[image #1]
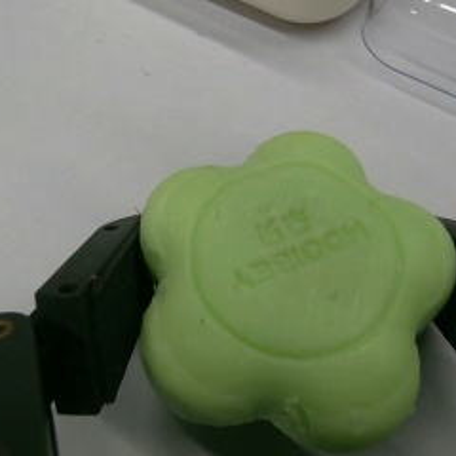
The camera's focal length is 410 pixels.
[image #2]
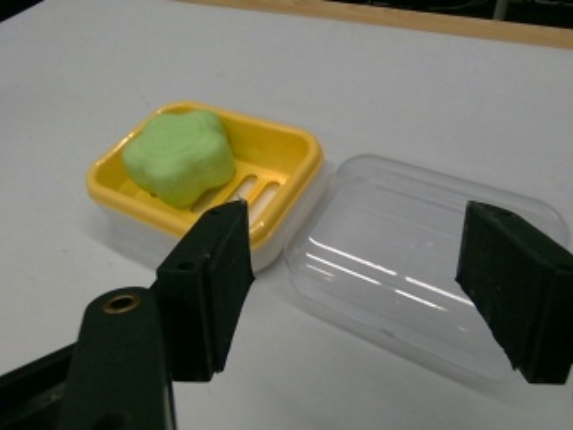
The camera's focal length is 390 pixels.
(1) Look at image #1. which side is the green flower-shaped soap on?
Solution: right
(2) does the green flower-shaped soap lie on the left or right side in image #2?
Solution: left
